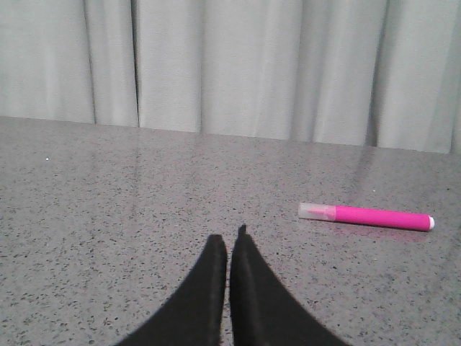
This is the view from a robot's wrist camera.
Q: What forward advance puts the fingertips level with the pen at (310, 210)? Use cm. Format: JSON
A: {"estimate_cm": 21.6}
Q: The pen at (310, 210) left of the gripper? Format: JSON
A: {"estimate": false}
